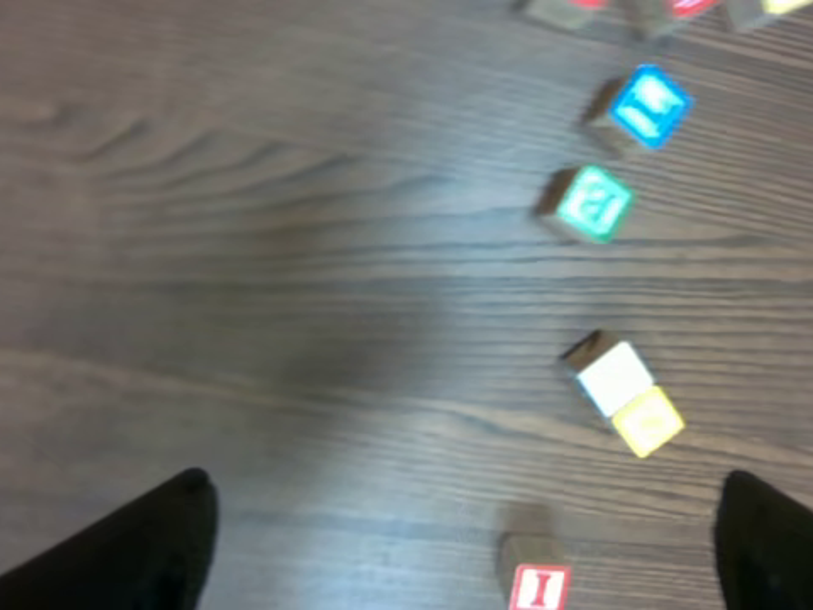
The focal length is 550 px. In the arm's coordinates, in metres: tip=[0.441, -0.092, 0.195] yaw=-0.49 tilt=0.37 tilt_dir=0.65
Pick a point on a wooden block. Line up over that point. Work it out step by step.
Wooden block: pixel (585, 205)
Spot straight below the gripper: (396, 323)
Offset right in the picture ≈ 0.089 m
Offset up in the picture ≈ 0.061 m
Picture right, in the arm's axes = (cos(yaw), sin(yaw)) = (cos(-0.49), sin(-0.49)) = (0.882, -0.471)
Picture up, in the arm's axes = (-sin(yaw), cos(yaw)) = (0.471, 0.882)
Move = offset right · picture right + offset up · picture up = 0.089 · (0.882, -0.471) + 0.061 · (0.471, 0.882) = (0.107, 0.012) m
Target = tip + move = (0.441, -0.092) + (0.107, 0.012) = (0.548, -0.080) m
Length of the move = √(0.107² + 0.012²) = 0.108 m
Lined up before the move (within 0.02 m)? 0.108 ≥ 0.02, so no
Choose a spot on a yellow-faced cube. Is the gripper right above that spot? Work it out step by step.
Yellow-faced cube: pixel (649, 422)
Spot straight below the gripper: (396, 323)
Offset right in the picture ≈ 0.130 m
Offset up in the picture ≈ -0.050 m
Picture right, in the arm's axes = (cos(yaw), sin(yaw)) = (cos(-0.49), sin(-0.49)) = (0.882, -0.471)
Picture up, in the arm's axes = (-sin(yaw), cos(yaw)) = (0.471, 0.882)
Move = offset right · picture right + offset up · picture up = 0.130 · (0.882, -0.471) + (-0.050) · (0.471, 0.882) = (0.091, -0.105) m
Target = tip + move = (0.441, -0.092) + (0.091, -0.105) = (0.532, -0.197) m
Length of the move = √(0.091² + (-0.105)²) = 0.139 m
Lined up (within 0.02 m)? 0.139 ≥ 0.02, so no
